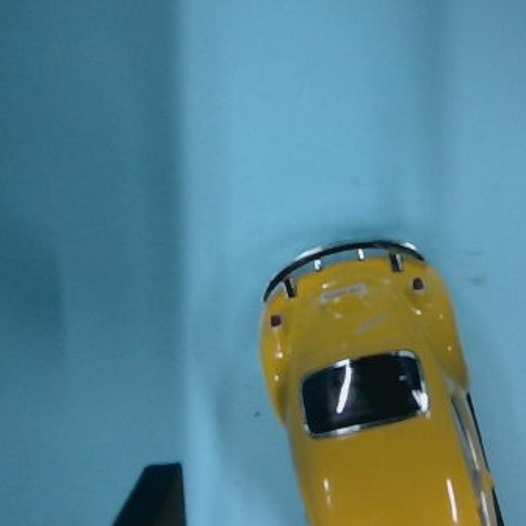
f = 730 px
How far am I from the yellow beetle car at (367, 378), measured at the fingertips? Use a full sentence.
The yellow beetle car at (367, 378) is located 2.5 cm from the end effector's fingertips.
